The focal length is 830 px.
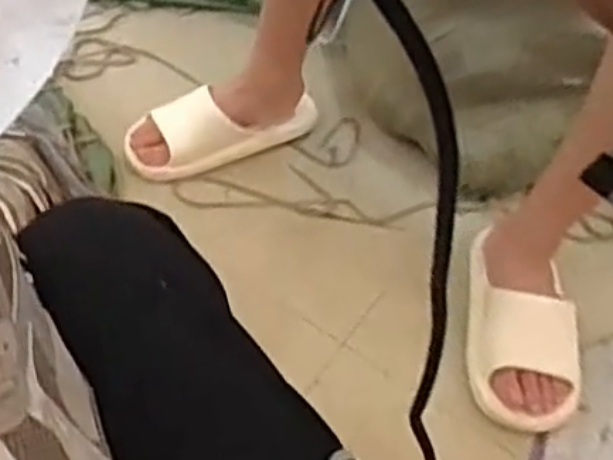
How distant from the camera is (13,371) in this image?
36.6cm

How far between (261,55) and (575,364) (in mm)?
532

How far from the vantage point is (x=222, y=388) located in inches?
17.01

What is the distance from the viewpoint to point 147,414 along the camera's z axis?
425 millimetres

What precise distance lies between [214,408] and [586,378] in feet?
2.250

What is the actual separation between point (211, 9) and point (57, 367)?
1.095 meters

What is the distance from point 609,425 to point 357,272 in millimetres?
316

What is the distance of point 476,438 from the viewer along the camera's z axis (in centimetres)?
93.5

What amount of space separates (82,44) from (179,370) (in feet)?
3.251

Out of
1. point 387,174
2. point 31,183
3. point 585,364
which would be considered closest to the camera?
point 31,183

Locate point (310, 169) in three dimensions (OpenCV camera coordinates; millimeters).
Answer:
(-1, -87, 1194)

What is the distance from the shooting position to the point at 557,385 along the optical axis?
3.166ft

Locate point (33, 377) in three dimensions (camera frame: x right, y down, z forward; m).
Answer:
(-0.129, 0.069, 0.379)

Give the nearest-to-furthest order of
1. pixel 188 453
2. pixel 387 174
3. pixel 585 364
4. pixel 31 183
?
1. pixel 188 453
2. pixel 31 183
3. pixel 585 364
4. pixel 387 174

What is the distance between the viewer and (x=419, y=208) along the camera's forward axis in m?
1.103

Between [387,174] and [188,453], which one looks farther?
[387,174]

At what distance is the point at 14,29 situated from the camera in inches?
21.45

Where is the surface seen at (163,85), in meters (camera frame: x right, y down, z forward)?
(-0.227, -0.226, 1.275)

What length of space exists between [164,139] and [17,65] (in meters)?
0.581

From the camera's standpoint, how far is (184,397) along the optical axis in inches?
16.78

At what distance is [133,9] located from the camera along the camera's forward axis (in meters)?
1.366

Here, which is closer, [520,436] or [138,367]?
[138,367]
